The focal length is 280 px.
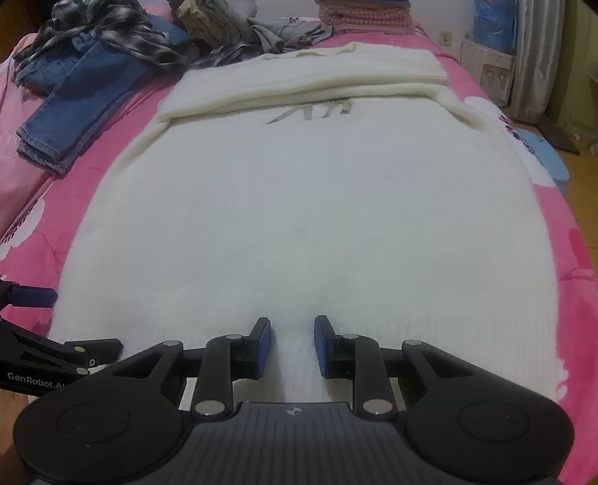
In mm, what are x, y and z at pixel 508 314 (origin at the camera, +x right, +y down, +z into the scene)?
(126, 41, 136)

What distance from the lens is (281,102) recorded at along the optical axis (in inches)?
13.03

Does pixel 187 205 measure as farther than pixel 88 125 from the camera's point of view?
No

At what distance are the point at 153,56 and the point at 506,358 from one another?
68.1cm

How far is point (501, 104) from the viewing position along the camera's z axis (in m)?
1.267

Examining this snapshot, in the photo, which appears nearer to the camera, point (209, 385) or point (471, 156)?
point (209, 385)

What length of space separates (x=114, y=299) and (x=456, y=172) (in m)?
0.297

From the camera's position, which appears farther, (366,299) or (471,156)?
(471,156)

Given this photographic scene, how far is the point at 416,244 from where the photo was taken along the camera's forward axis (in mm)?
179

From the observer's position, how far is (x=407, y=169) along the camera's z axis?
225mm

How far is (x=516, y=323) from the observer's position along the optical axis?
13.1cm

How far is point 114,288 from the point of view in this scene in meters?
0.197

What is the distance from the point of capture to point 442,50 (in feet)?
1.602

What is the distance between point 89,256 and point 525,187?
396 mm

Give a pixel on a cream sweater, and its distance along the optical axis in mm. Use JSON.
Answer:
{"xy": [304, 208], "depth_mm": 214}

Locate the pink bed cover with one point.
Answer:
(589,285)

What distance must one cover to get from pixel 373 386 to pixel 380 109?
0.302 m

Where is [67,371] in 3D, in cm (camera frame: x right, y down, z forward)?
(-11.9, 6.5, 10.1)

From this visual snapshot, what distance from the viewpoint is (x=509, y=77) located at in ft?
3.633
